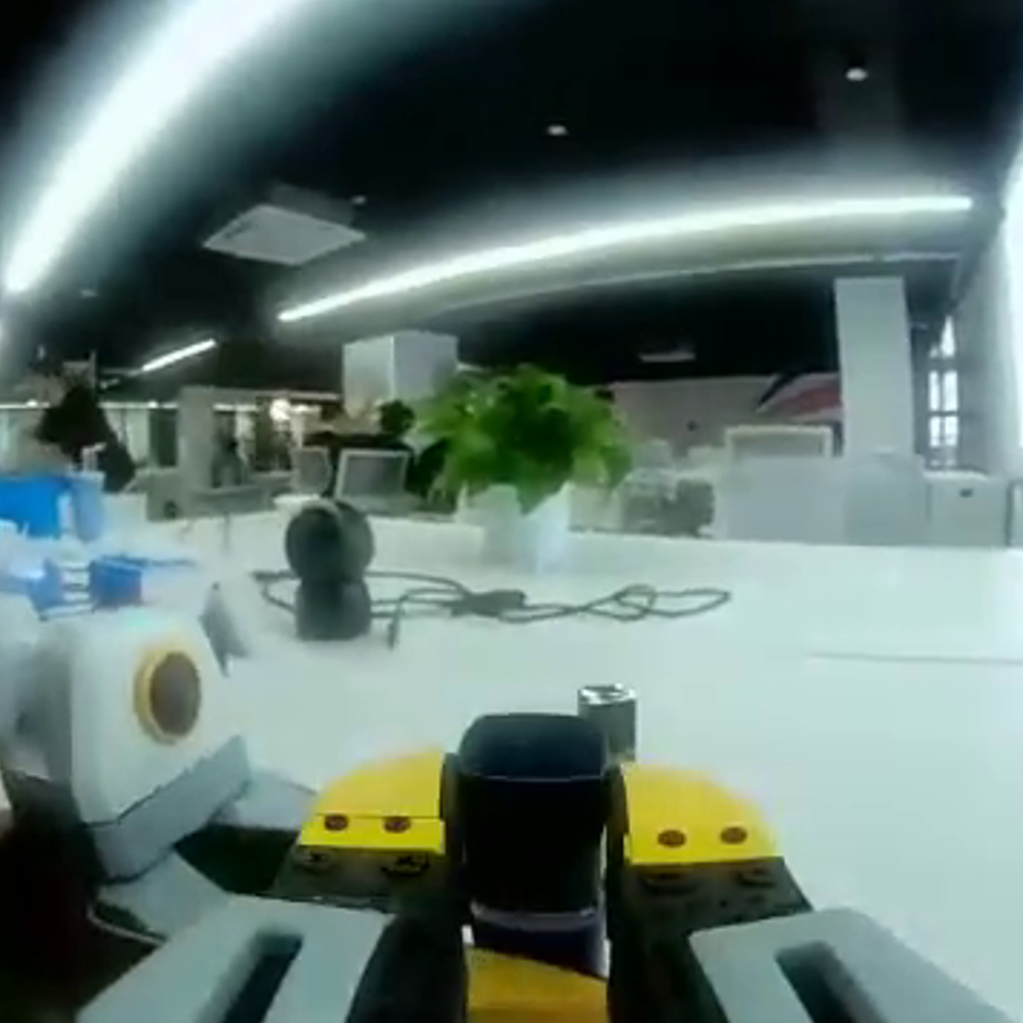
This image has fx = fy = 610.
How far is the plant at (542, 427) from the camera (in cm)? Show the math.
True size ≈ 25.3 cm
Edges: (447, 457), (609, 408)
Apparent size = sqrt((609 - 447)^2 + (457 - 408)^2) = 169 px
Depth = focal length * true size / apparent size = 610 * 25.3 / 169 = 91.3 cm
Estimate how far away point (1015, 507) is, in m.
2.050
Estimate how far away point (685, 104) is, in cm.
258.6
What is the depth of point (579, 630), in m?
0.609
